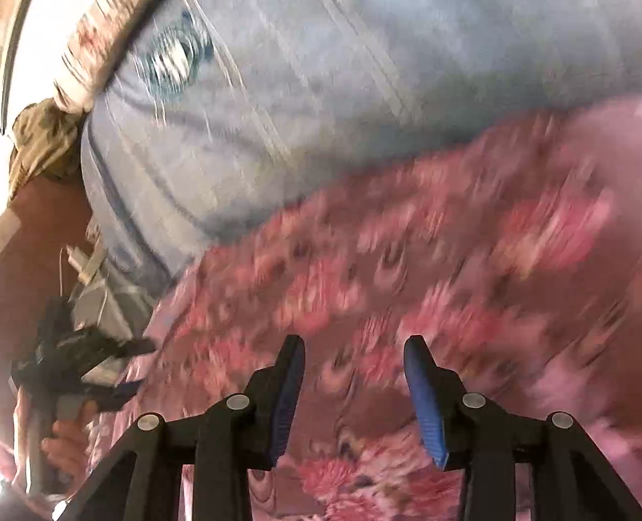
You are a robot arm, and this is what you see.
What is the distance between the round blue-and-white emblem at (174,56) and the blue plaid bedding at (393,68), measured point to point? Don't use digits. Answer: Three hundred three millimetres.
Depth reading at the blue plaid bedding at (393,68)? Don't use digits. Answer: Two hundred thirty-nine millimetres.
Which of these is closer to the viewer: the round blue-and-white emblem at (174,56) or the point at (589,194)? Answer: The point at (589,194).
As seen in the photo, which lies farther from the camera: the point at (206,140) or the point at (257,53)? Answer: The point at (206,140).
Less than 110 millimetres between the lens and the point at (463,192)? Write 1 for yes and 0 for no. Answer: 0
